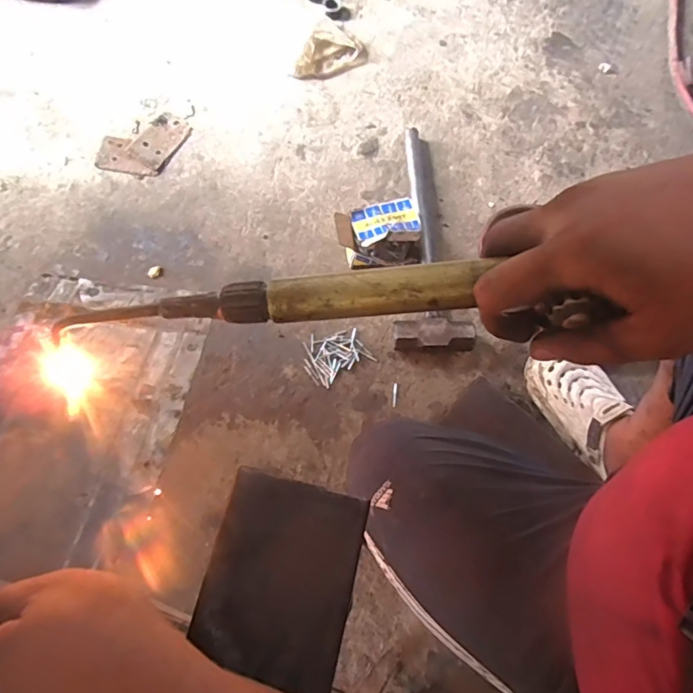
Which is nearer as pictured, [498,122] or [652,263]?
[652,263]

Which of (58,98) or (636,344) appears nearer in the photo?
(636,344)

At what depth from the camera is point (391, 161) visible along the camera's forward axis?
0.995 metres

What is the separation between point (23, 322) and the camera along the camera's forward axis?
15.52 inches

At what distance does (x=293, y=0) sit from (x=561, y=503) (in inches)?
47.18

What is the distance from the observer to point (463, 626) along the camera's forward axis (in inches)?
18.18

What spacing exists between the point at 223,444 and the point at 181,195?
20.25 inches

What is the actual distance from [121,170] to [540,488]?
97.8cm

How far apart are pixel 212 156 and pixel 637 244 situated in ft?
3.169

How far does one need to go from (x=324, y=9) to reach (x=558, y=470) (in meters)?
1.073

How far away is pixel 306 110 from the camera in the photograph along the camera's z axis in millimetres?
1033

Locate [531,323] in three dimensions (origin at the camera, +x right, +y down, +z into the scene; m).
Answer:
(0.100, -0.013, 0.259)

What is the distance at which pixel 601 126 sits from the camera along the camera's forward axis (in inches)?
40.65

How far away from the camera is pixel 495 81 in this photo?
1.057m

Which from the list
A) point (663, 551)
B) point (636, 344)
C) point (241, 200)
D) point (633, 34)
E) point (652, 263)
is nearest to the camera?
point (652, 263)

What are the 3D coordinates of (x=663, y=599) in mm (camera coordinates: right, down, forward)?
(196, 157, 297)

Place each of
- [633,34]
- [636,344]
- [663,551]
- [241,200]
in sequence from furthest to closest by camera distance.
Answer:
[633,34], [241,200], [663,551], [636,344]

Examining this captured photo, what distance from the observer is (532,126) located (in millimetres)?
1029

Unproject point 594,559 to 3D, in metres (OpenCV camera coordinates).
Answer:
(0.188, 0.161, 0.361)

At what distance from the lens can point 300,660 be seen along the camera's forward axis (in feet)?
0.993

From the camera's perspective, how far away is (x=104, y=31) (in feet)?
3.551

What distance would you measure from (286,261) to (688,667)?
81.8 cm
